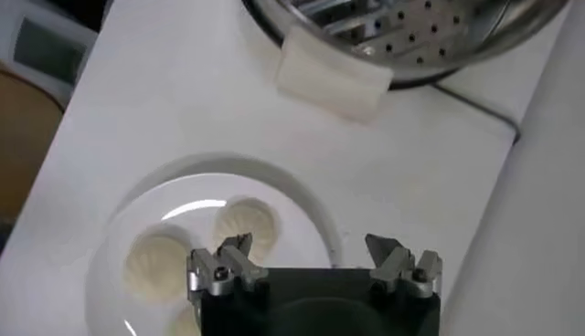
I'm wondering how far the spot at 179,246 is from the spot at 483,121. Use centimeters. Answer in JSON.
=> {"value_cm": 47.3}
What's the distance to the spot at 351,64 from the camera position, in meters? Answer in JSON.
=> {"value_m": 0.218}
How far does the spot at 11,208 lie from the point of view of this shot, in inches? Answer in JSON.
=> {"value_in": 39.7}
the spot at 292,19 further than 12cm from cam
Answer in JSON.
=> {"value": true}
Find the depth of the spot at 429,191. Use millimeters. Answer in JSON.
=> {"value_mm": 448}
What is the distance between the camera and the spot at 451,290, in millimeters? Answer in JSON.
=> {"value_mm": 461}
